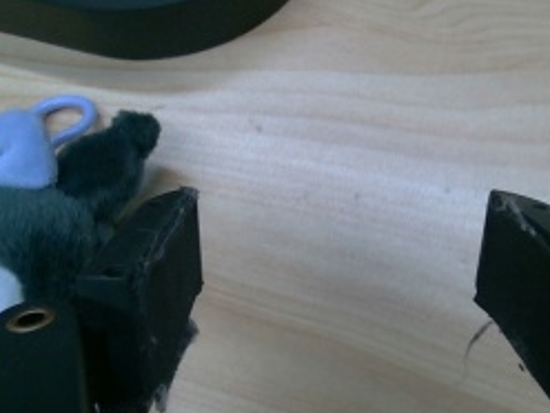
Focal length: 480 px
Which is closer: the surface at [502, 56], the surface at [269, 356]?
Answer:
surface at [269, 356]
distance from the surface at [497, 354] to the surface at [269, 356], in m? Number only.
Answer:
0.076
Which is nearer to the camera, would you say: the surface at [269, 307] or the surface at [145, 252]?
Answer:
surface at [145, 252]
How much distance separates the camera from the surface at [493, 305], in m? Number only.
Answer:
0.098
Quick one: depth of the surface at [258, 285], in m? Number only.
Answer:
0.169
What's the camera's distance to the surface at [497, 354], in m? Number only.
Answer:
0.155
